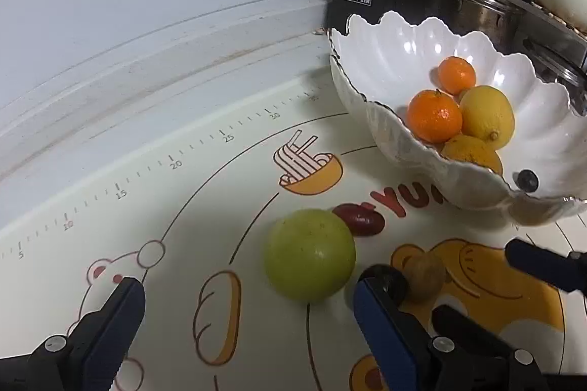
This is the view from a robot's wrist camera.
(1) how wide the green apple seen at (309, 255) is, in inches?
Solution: roughly 1.8 in
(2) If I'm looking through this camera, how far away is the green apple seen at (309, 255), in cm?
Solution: Close to 13.8 cm.
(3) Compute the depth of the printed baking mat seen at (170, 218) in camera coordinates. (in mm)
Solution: It's 207 mm away.
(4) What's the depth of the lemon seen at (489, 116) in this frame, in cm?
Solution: Approximately 18.3 cm.
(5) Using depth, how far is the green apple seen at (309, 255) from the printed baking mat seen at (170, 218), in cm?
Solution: I'd say 10.7 cm.
